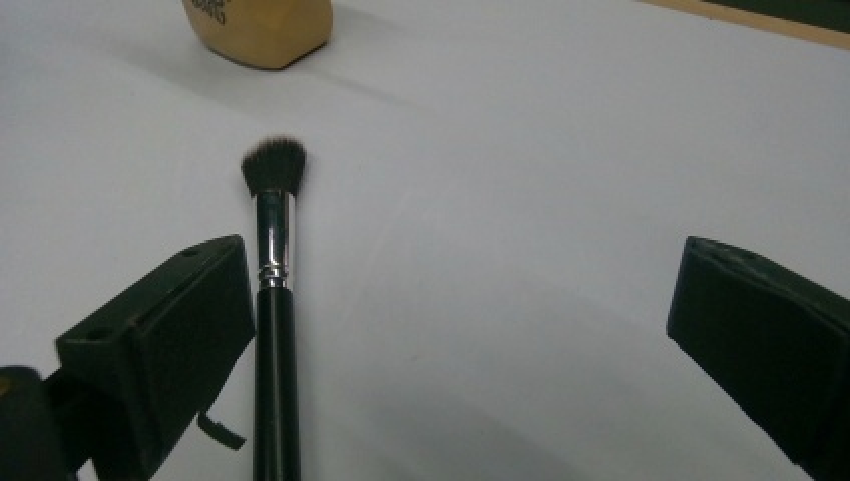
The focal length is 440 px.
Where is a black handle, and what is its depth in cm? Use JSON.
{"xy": [275, 305], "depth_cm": 13.7}
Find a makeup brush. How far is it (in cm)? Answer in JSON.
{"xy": [273, 165], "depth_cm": 17.4}
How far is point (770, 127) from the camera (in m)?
0.225
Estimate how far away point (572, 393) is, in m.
0.133
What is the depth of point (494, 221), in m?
0.178
